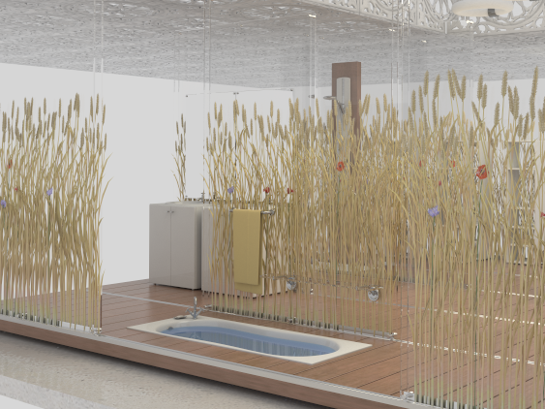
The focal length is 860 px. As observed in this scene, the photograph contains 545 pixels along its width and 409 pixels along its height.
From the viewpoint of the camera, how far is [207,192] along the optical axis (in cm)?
710

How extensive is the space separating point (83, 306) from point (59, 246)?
50 centimetres

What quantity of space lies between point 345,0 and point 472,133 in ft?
7.46

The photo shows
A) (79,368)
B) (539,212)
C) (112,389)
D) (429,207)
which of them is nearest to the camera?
(539,212)

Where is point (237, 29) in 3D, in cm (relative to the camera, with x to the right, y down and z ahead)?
(-28, -140, 682)

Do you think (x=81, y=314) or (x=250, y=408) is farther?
(x=81, y=314)

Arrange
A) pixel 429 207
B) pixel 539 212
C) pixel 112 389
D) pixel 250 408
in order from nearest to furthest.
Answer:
pixel 539 212 → pixel 429 207 → pixel 250 408 → pixel 112 389

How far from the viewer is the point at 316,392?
16.2ft

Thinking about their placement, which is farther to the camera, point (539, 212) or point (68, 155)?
point (68, 155)

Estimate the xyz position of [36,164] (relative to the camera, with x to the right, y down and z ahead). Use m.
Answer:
(-1.80, -0.31, 6.49)

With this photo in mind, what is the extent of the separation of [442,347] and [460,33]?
1581 millimetres

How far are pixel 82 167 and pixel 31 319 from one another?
1.32m

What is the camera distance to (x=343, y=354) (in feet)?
18.5

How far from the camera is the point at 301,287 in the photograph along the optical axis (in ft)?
21.4

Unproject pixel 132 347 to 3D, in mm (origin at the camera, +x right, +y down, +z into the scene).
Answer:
(-960, 972, 5910)

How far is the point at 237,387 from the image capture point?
17.9 feet

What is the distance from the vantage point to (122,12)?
8941 millimetres

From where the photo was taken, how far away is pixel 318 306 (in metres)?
6.43

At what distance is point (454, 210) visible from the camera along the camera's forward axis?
433cm

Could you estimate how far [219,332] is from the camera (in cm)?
649

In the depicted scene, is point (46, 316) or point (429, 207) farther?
point (46, 316)

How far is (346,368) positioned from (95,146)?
7.86 feet

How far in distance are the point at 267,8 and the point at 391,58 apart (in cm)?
121
